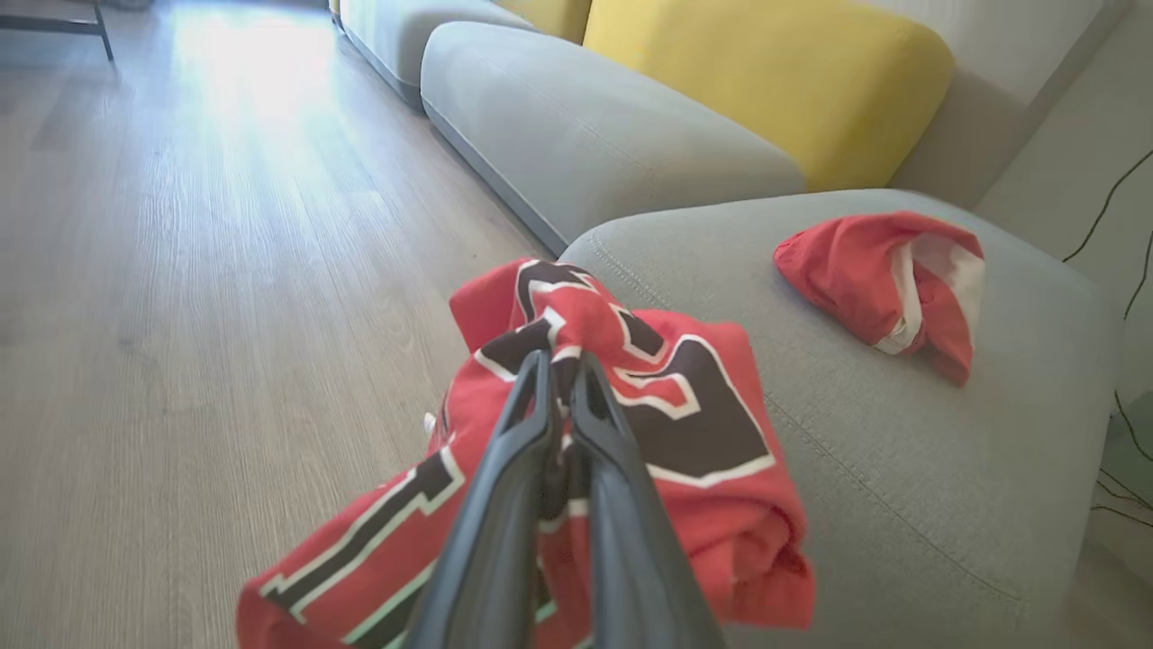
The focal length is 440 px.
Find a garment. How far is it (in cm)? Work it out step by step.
Position in the image: (886, 269)
Opposite edges: (861, 338), (916, 213)
Apparent span = √((916 - 861)² + (338 - 213)²) = 137 px
True span ≈ 11.7 cm
Depth = focal length · true span / apparent span = 440 · 11.7 / 137 = 37.6 cm
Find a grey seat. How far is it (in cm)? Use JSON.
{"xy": [942, 471], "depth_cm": 31.7}
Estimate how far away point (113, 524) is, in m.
0.458
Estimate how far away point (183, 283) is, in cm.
75.0
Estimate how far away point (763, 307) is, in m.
0.426
